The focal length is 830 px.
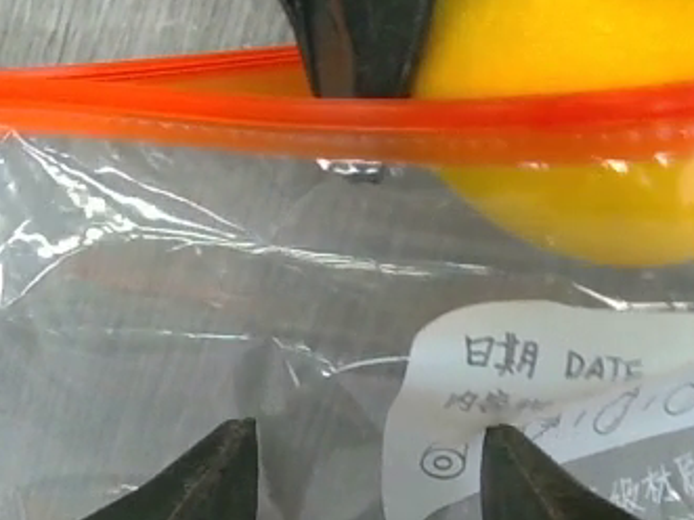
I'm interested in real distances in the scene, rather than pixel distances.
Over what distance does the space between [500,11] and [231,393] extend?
11.9cm

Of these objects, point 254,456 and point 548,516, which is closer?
point 548,516

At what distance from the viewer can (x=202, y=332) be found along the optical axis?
7.88 inches

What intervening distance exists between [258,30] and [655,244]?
0.104m

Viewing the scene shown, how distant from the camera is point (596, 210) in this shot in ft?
0.424

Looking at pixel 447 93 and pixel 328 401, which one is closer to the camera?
pixel 447 93

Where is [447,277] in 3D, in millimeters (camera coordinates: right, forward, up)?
(24, 198, -5)

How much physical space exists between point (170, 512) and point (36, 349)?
0.113m

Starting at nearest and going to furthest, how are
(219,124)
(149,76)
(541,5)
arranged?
(541,5), (219,124), (149,76)

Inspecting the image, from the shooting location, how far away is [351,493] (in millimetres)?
202

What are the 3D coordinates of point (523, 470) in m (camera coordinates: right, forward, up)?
(0.025, 0.113, -0.030)

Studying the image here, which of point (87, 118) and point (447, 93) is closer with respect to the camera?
point (447, 93)

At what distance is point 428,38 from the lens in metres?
0.122

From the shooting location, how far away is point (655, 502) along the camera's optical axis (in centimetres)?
19.7

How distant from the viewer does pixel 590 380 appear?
0.452ft

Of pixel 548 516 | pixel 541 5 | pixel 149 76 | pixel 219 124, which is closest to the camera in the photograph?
pixel 548 516

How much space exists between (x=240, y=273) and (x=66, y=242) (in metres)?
0.040

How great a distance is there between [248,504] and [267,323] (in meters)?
0.068

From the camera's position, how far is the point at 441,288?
0.651ft

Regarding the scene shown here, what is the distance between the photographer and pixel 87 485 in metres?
0.204

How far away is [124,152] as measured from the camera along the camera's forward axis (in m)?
0.190

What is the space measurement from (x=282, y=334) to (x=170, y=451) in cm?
4.1

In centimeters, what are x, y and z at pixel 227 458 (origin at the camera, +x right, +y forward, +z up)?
(-1.8, 12.1, -3.0)
